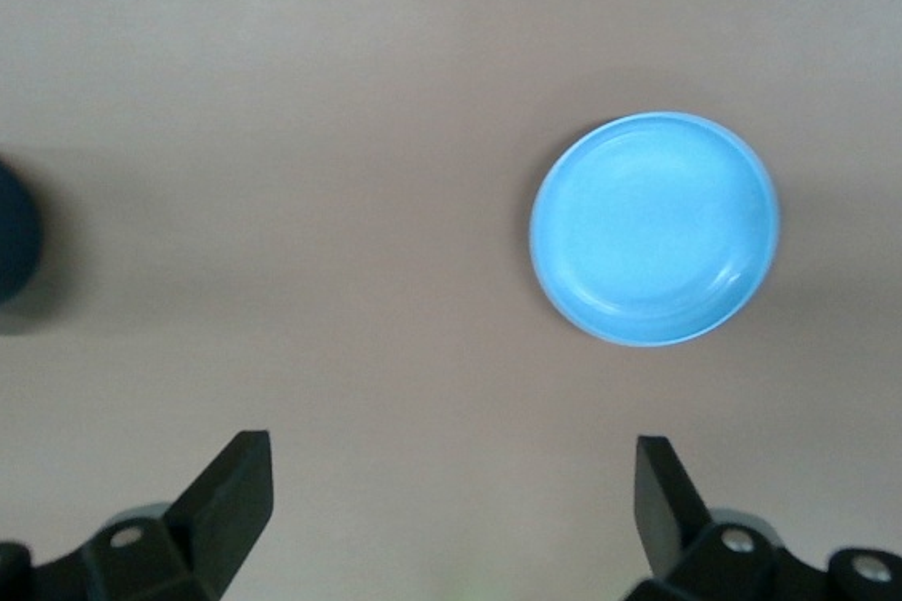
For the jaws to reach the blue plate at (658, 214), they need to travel 14.6 cm to the right, 2.4 cm up and 35.7 cm forward.
